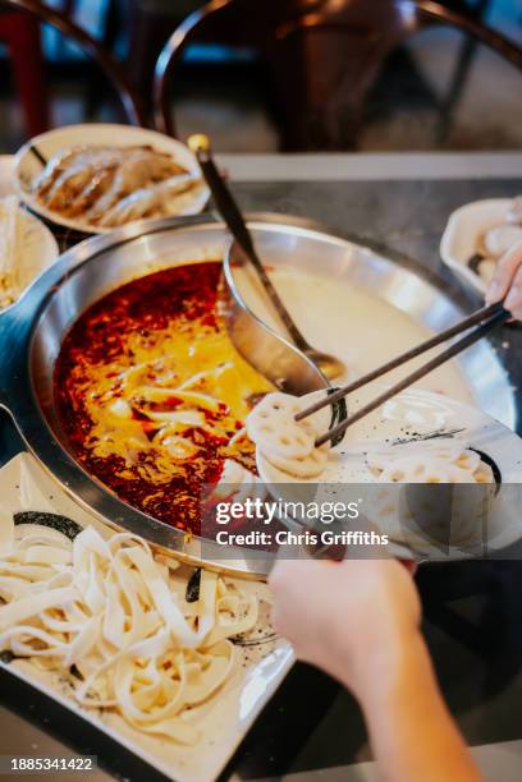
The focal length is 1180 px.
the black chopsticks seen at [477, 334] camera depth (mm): 878
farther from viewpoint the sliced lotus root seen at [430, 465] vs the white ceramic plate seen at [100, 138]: white ceramic plate
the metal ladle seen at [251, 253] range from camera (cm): 105
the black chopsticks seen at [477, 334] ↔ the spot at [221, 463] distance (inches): 8
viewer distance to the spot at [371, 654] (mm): 689
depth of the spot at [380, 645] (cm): 69
